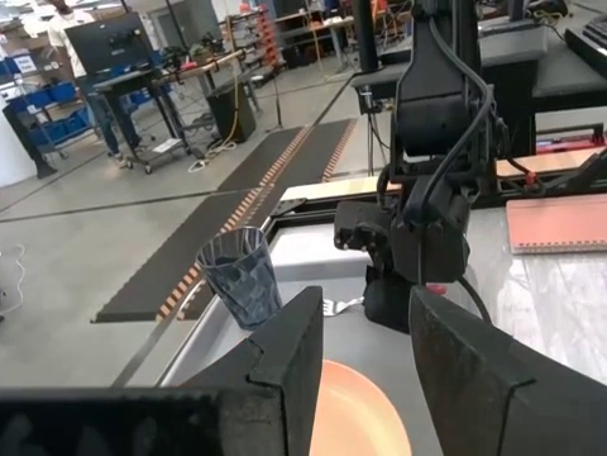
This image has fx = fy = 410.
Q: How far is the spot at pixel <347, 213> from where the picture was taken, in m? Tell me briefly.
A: Seen from the camera, the spot at pixel <347, 213> lies at a depth of 0.44 m.
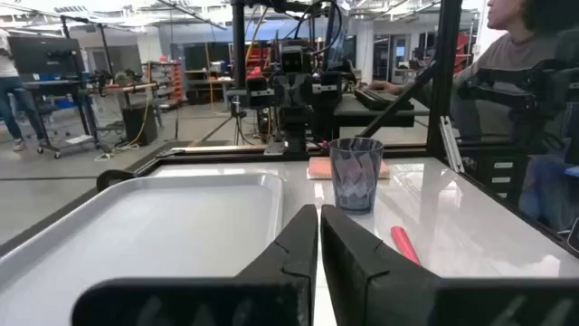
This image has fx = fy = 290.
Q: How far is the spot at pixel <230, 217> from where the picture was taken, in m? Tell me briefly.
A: Seen from the camera, the spot at pixel <230, 217> lies at a depth of 0.49 m.
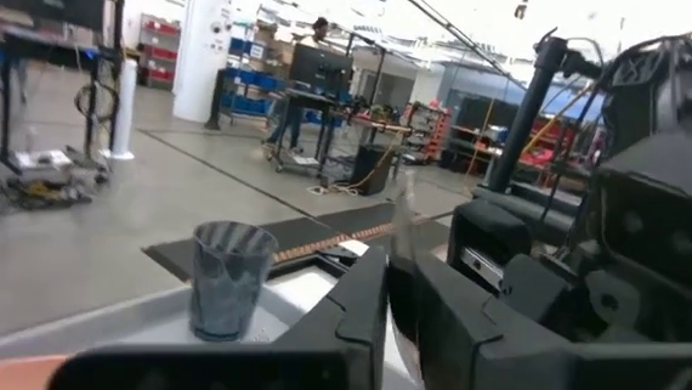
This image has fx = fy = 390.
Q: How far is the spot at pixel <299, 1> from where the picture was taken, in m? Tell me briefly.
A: Seen from the camera, the spot at pixel <299, 1> lies at a depth of 5.52 m.
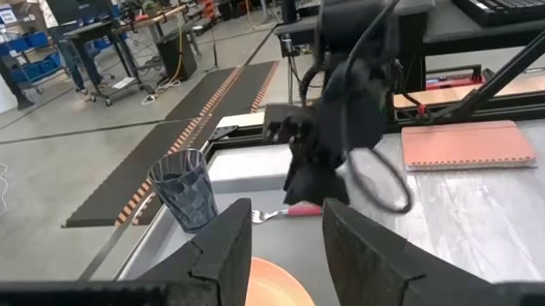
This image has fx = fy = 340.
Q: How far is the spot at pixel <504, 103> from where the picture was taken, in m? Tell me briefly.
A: Seen from the camera, the spot at pixel <504, 103> lies at a depth of 0.69 m.
